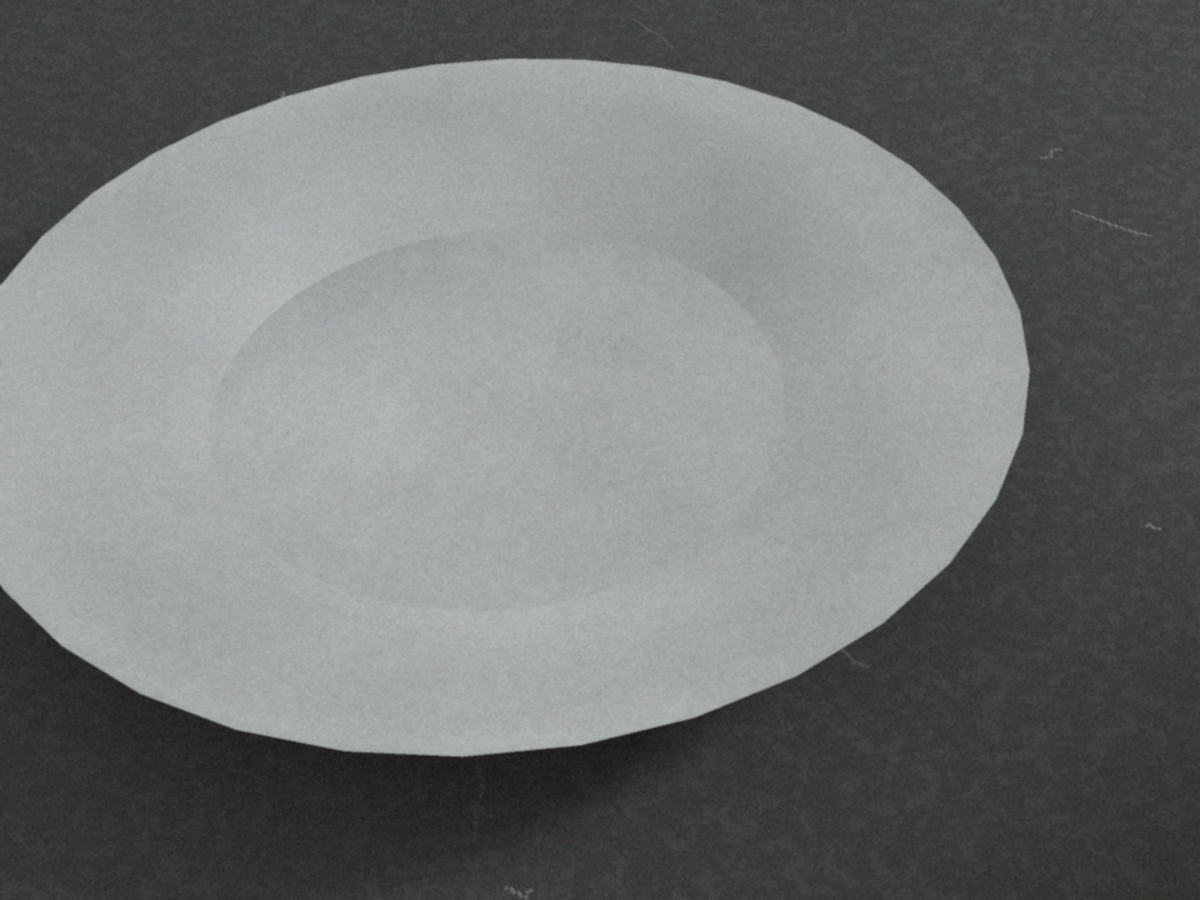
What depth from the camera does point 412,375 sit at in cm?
28.0

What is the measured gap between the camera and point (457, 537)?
9.92 inches

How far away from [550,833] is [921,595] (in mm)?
67

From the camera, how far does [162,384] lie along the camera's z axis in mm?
275

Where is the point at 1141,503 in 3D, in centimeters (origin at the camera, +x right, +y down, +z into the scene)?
(8.3, 0.8, 25.8)

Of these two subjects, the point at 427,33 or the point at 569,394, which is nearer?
the point at 569,394

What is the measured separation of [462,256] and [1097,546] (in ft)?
0.402

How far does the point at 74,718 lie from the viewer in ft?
0.769

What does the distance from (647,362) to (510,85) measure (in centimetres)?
7.4

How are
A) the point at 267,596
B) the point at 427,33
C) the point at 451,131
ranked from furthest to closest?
the point at 427,33
the point at 451,131
the point at 267,596

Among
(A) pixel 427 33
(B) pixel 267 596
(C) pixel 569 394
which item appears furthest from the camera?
(A) pixel 427 33

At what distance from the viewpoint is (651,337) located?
285 millimetres

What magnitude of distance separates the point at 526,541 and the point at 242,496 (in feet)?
0.150

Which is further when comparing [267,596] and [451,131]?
[451,131]

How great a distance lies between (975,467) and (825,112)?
0.413 feet

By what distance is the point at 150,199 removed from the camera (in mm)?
299

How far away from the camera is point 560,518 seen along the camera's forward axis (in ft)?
0.834

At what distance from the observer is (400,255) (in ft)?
1.001

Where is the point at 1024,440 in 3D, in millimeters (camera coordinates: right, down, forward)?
(68, -2, 269)

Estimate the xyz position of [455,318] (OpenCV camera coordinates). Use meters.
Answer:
(-0.025, -0.023, 0.291)

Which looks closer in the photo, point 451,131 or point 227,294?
point 227,294

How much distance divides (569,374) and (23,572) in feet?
0.306

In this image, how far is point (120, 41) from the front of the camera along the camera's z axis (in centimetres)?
37.4
